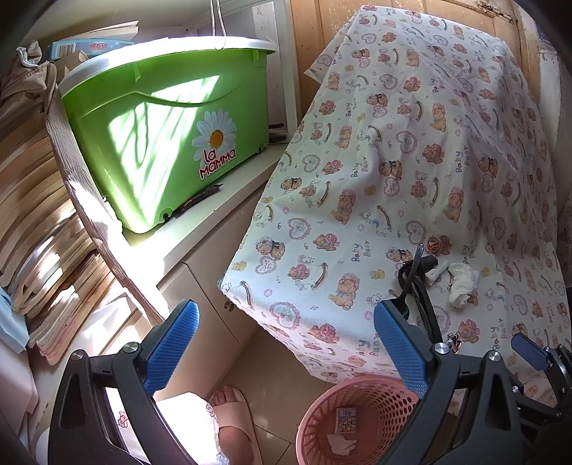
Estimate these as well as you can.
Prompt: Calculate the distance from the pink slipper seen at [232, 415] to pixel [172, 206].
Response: 47.7 cm.

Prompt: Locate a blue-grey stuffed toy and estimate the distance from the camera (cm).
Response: No blue-grey stuffed toy in this image.

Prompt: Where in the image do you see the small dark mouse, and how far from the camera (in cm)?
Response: No small dark mouse in view.

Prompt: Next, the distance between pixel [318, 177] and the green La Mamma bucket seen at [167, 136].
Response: 23.6 cm.

